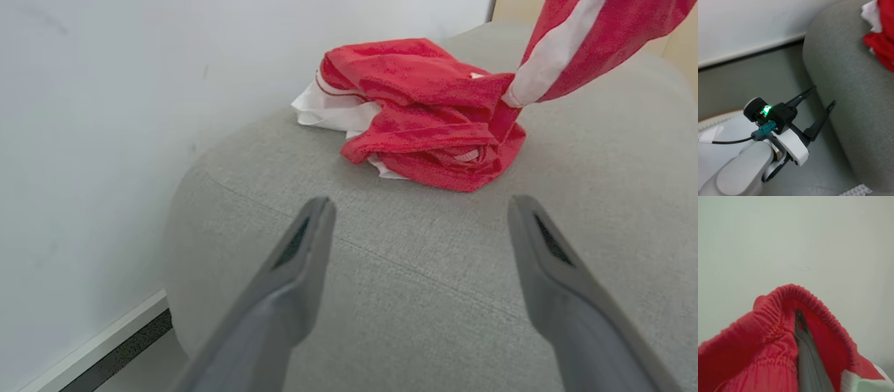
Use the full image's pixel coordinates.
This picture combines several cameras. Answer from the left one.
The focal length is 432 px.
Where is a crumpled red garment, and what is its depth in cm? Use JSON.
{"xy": [419, 112], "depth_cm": 35.9}
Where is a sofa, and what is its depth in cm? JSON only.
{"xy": [440, 339], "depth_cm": 30.8}
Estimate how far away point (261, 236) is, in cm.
35.9
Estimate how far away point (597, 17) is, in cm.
27.8
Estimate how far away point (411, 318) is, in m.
0.315
